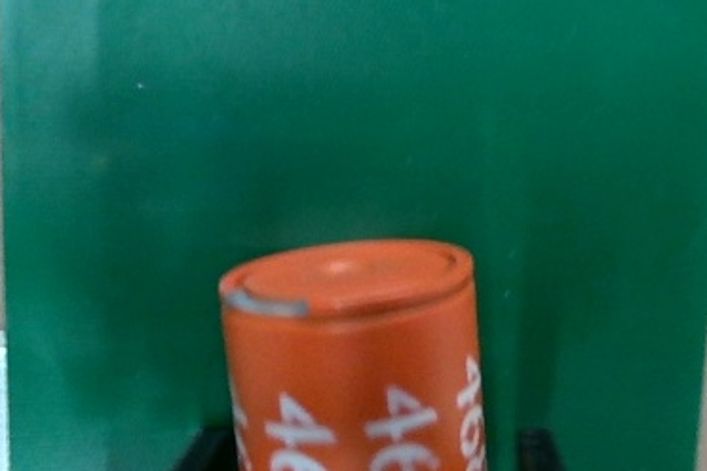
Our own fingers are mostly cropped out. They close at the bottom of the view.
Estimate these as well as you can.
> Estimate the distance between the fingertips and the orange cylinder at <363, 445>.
The orange cylinder at <363, 445> is 5.7cm away.
